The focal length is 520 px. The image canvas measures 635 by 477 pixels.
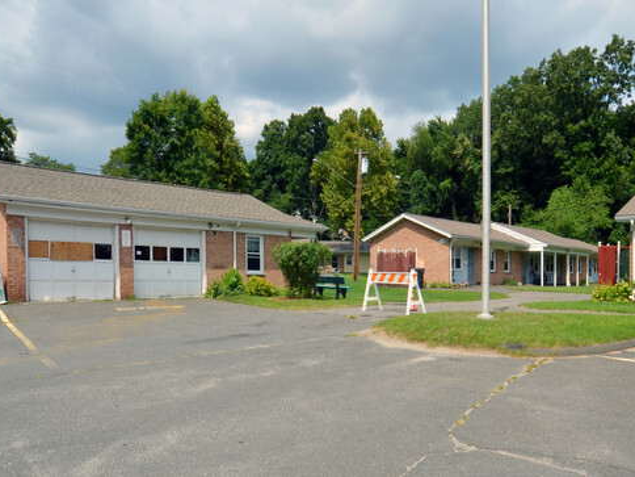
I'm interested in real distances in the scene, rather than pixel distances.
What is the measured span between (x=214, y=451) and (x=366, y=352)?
179 inches

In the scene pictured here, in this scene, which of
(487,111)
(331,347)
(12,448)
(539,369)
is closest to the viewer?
(12,448)

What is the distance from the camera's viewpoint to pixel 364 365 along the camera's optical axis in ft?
24.3

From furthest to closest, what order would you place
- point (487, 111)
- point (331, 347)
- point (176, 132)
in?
point (176, 132)
point (487, 111)
point (331, 347)

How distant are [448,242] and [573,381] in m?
24.1

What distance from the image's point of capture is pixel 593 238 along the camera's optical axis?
4929 centimetres

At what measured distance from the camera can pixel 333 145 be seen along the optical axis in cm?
5134

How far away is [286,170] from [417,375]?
60227 mm

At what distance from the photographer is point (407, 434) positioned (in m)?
4.49

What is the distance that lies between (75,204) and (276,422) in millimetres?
14389

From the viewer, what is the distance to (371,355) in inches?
323

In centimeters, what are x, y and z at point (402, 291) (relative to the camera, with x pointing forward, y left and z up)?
(2536, -420, -260)

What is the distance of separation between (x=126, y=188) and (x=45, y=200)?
16.7 ft

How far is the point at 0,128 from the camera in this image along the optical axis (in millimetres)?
34951

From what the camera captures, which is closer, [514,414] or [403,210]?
[514,414]

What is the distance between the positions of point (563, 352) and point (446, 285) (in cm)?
2123

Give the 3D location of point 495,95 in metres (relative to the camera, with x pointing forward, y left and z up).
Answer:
(63.88, -22.44, 18.05)

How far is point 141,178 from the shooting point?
44157mm

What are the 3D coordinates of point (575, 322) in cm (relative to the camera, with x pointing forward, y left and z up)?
(1031, -530, -173)

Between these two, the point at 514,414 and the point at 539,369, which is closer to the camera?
the point at 514,414

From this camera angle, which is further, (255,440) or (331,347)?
(331,347)

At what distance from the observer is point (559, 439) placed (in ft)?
14.0

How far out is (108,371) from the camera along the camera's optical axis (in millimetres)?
7257
